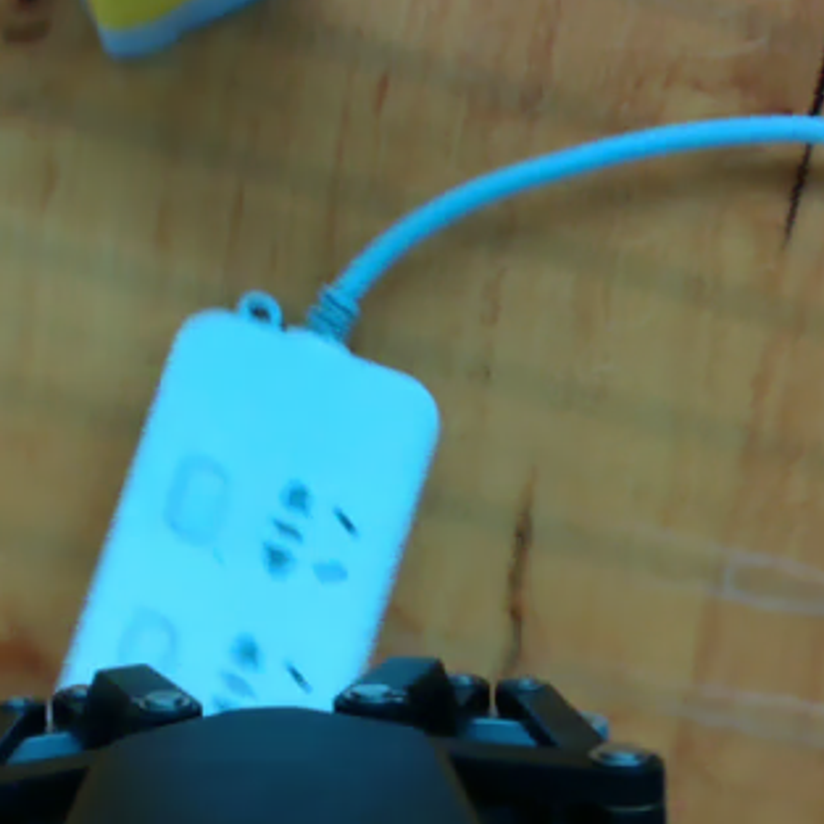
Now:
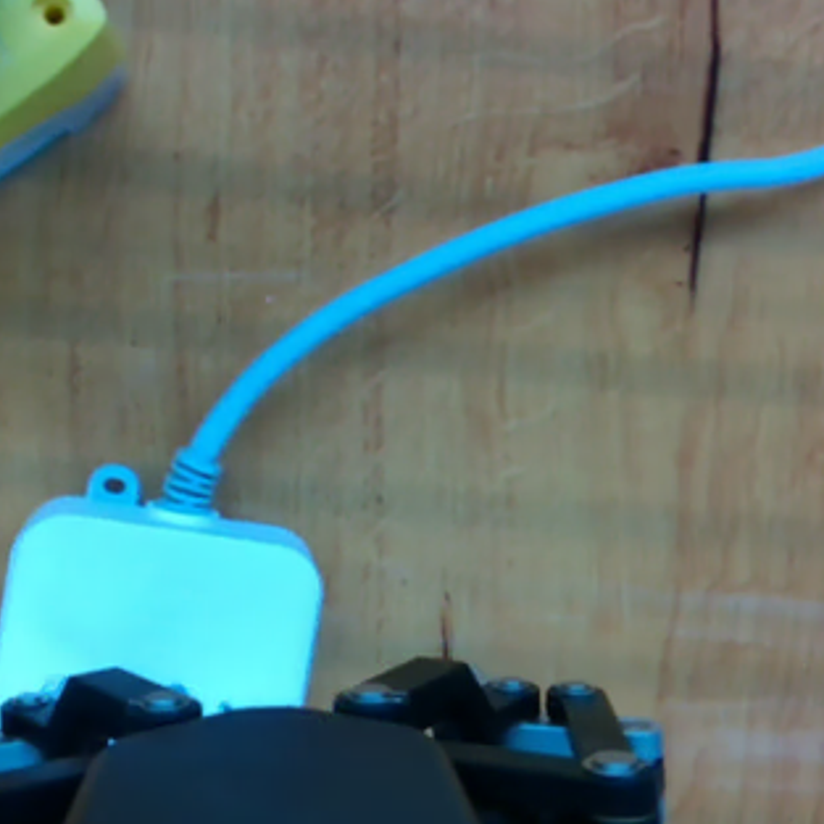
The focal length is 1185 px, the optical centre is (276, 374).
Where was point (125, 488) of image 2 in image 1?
[268, 315]
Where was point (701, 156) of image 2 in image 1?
[813, 115]
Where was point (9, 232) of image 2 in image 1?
[204, 75]
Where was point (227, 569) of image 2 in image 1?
[357, 387]
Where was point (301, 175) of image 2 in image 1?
[465, 71]
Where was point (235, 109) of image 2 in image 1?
[418, 4]
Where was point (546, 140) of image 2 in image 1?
[681, 80]
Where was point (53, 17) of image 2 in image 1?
out of view
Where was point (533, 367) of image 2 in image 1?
[638, 276]
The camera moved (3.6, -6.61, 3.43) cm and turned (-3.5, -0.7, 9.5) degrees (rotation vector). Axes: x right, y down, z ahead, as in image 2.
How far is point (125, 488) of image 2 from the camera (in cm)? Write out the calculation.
Match in image 1: (268, 315)
Lens distortion: small
Corrected for the turn = (268, 315) rotated by (3.5, 0.7, -9.5) degrees = (267, 243)
Parallax in y = 243 − 488 = -245 px
Pixels from centre = 243 − 374 = -131 px
Depth = (focal length × move down − pixels from centre × move ahead) ÷ parallax = (1185 × (-6.61) − (-131) × 3.43) ÷ (-245) = (-7832.85 − (-449.33)) ÷ (-245) = -7383.52 ÷ (-245) = 30.1 cm
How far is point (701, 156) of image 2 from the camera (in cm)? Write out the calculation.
Match in image 1: (813, 115)
Lens distortion: small
Corrected for the turn = (813, 115) rotated by (3.5, 0.7, -9.5) degrees = (783, -52)
Parallax in y = -52 − 156 = -208 px
Pixels from centre = -52 − 374 = -426 px
Depth = (focal length × move down − pixels from centre × move ahead) ÷ parallax = (1185 × (-6.61) − (-426) × 3.43) ÷ (-208) = (-7832.85 − (-1461.18)) ÷ (-208) = -6371.67 ÷ (-208) = 30.6 cm
